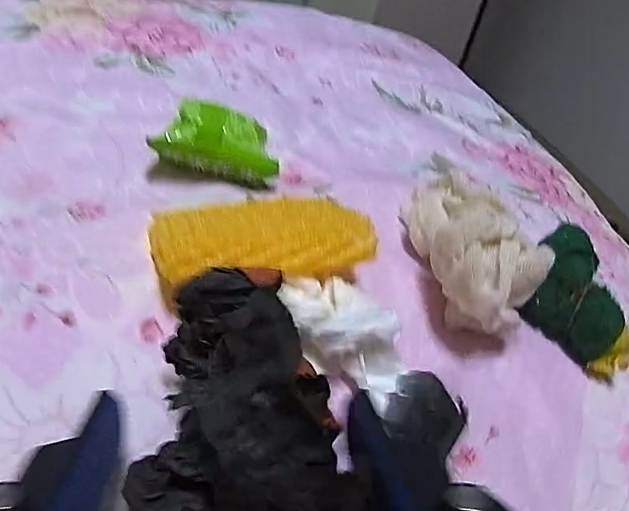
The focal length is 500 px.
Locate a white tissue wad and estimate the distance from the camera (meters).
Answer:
[343, 326], 0.158 meters

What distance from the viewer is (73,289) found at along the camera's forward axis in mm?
162

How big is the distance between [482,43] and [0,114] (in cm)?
257.0

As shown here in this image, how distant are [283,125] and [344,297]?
0.484ft

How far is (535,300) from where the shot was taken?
0.213m

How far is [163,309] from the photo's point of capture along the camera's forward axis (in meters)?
0.168

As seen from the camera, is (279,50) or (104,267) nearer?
(104,267)

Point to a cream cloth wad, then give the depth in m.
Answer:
(468, 246), 0.178 m

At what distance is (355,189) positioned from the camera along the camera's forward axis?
0.252 metres

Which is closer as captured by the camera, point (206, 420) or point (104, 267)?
point (206, 420)

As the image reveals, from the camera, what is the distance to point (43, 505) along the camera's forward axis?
6.8 cm

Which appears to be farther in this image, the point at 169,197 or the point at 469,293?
the point at 169,197

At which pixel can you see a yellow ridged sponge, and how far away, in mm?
[262, 238], 175 mm

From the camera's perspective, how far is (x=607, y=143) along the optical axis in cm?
187.9

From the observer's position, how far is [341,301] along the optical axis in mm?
169

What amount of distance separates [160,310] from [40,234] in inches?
2.44

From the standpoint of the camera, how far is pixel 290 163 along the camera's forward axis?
0.836 ft

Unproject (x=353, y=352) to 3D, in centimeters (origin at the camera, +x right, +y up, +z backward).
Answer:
(1.3, -3.2, -16.3)

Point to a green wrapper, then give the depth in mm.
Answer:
[214, 145], 218 mm

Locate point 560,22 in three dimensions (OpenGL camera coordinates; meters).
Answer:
(1.177, 1.060, -1.912)

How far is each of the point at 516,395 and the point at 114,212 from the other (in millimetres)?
183

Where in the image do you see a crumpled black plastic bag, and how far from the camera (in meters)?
[246,455], 0.096 meters
